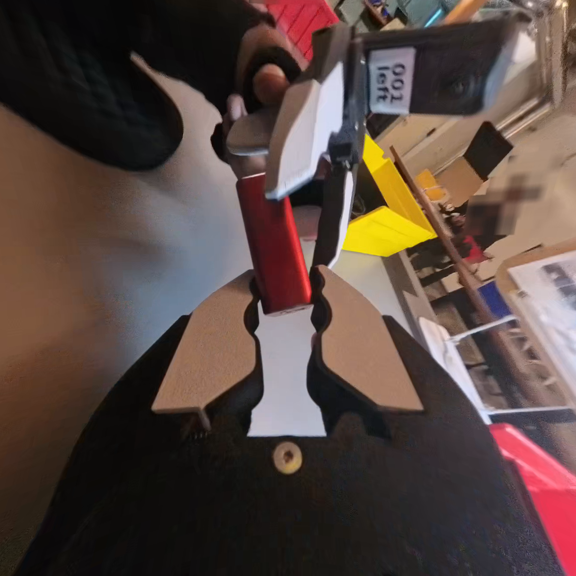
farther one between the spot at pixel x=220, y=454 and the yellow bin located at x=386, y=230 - the yellow bin located at x=386, y=230
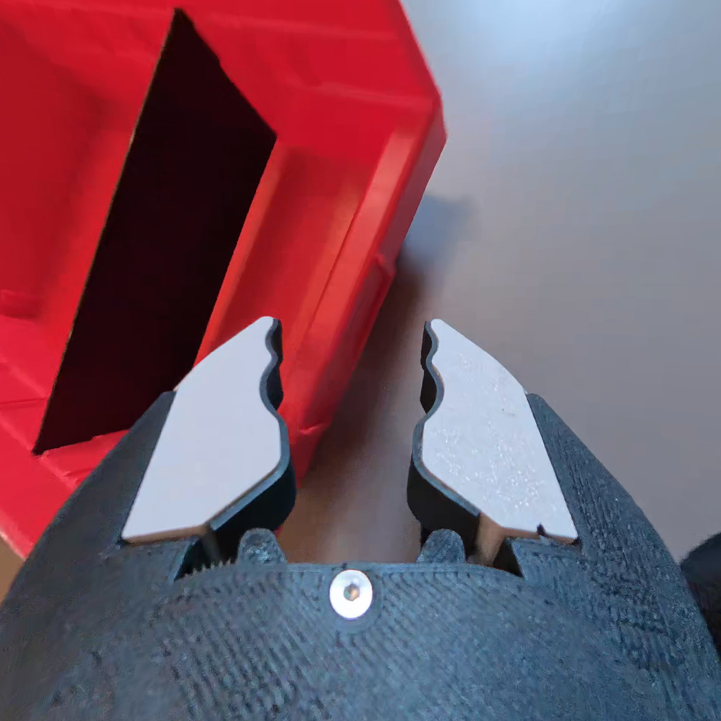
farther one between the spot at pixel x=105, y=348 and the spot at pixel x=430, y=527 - the spot at pixel x=105, y=348
